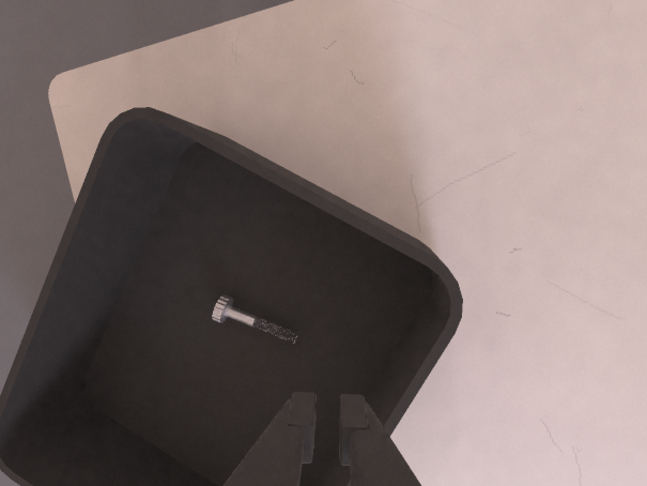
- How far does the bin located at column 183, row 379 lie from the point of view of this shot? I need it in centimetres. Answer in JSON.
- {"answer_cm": 21.9}
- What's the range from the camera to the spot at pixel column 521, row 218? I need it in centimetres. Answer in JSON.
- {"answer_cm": 18.7}
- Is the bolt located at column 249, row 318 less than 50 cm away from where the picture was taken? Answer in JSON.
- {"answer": true}
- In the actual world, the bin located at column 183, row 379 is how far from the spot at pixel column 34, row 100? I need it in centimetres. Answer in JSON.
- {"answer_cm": 17.7}
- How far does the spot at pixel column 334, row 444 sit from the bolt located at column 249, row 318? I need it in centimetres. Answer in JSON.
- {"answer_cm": 8.2}
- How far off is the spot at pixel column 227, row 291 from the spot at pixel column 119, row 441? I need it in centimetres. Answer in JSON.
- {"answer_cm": 10.6}
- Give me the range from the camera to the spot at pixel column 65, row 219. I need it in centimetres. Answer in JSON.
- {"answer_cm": 22.5}
